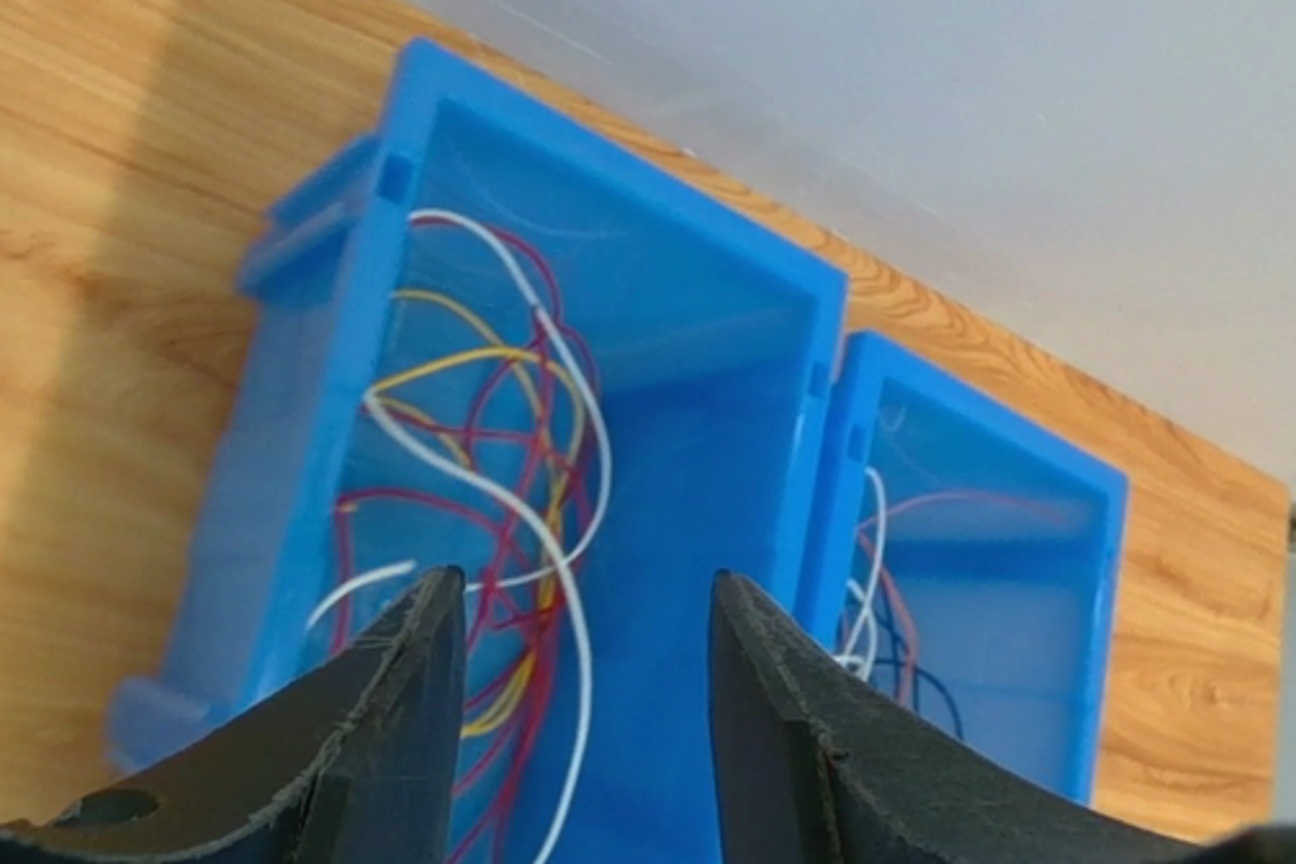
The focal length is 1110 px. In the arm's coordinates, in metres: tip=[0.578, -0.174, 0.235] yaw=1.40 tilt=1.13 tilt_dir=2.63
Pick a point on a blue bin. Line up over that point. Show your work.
Blue bin: at (1006, 505)
Spot straight below the gripper: (292, 606)
Offset right in the image ≈ 0.294 m
Offset up in the image ≈ 0.047 m
Image right, in the arm's axes = (cos(yaw), sin(yaw)) = (cos(1.40), sin(1.40)) = (0.170, 0.985)
Image up, in the arm's axes = (-sin(yaw), cos(yaw)) = (-0.985, 0.170)
Move = offset right · image right + offset up · image up = 0.294 · (0.170, 0.985) + 0.047 · (-0.985, 0.170) = (0.004, 0.298) m
Target = tip + move = (0.578, -0.174) + (0.004, 0.298) = (0.582, 0.124) m
Distance to move = √(0.004² + 0.298²) = 0.298 m
Already lined up (within 0.02 m)? 0.298 ≥ 0.02, so no
